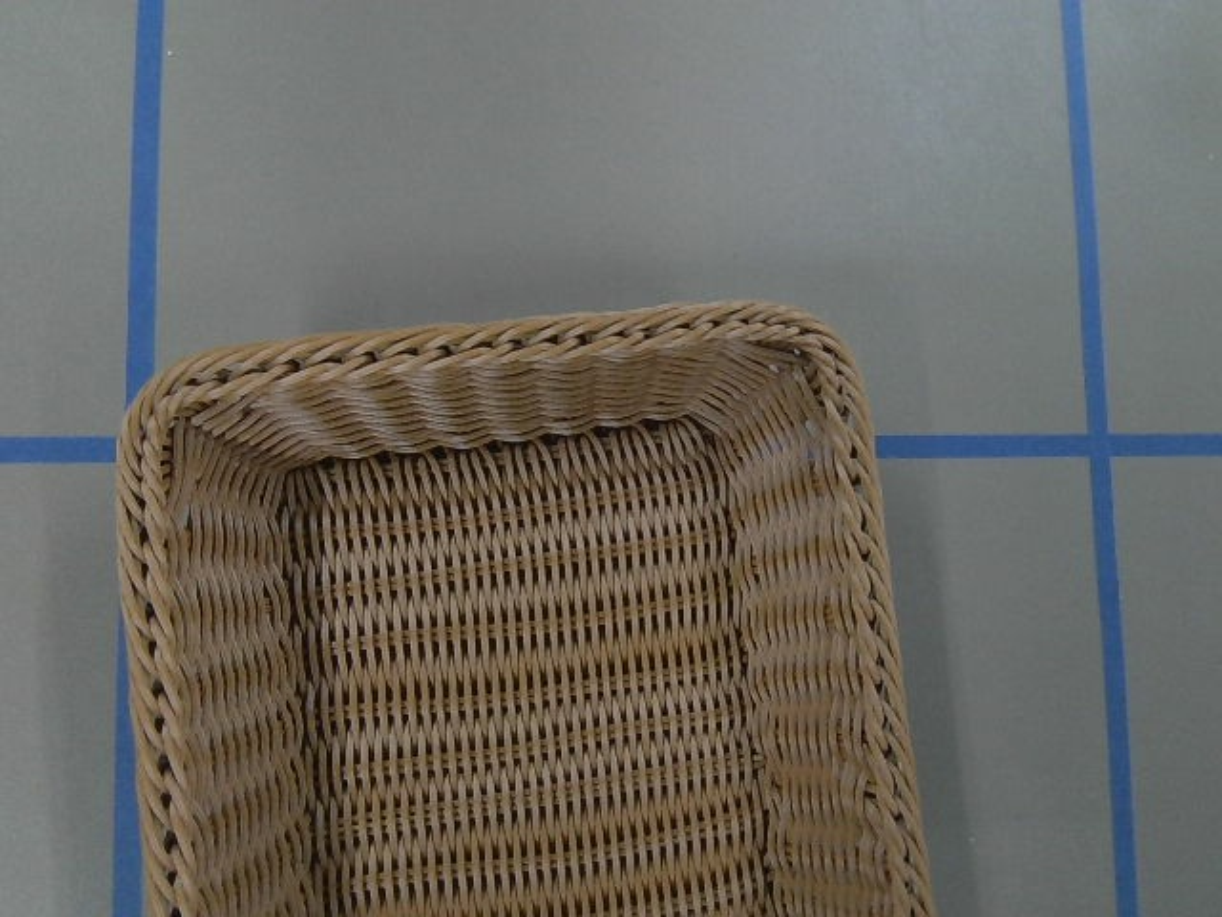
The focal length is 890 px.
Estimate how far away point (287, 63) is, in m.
0.364
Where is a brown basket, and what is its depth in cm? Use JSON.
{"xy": [510, 625], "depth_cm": 34.2}
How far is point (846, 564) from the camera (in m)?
0.309
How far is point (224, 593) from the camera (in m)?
0.307
